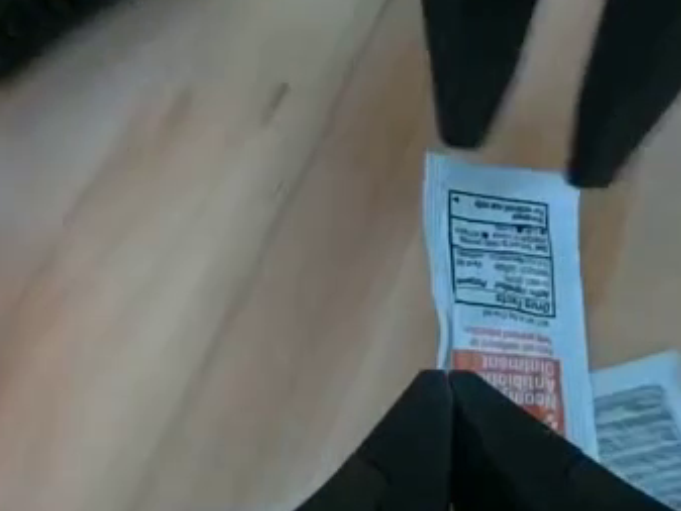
In this picture, how far from the camera is the spot at pixel (47, 110)? I need it in mm. A rough figure will do.
197 mm
what depth is the spot at pixel (25, 435) at
I need it in mm. A rough figure will do.
144 mm
How far does the spot at pixel (47, 110) sit from the spot at pixel (158, 409)? I need it in mm. A rough figure will do.
104 mm
So which is further, the spot at pixel (556, 324) or the spot at pixel (211, 19)?
The spot at pixel (211, 19)
How far does the camera sit from the spot at pixel (358, 172)? I need it in mm. A rough figure will do.
163 mm
Between the spot at pixel (556, 324) and the spot at pixel (326, 289), how far is it? I need it in mm. A rough figure will do.
51 mm
